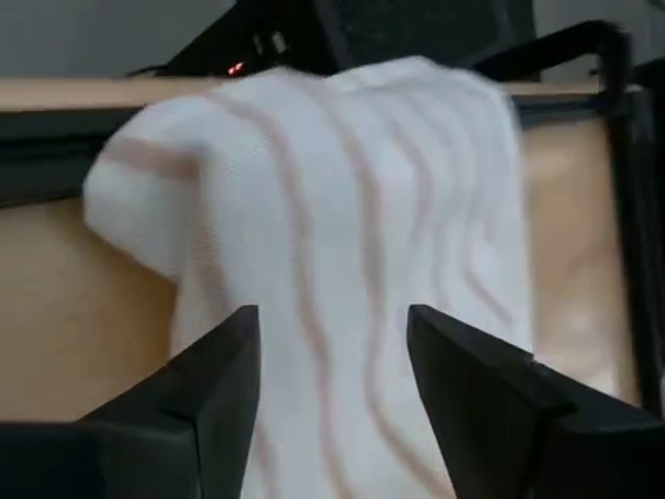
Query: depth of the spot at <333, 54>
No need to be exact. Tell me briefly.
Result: Estimated at 625 mm.
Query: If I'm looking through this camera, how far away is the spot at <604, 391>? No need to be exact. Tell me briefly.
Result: Close to 412 mm.
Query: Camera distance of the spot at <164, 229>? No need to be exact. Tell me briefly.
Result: 113 mm.
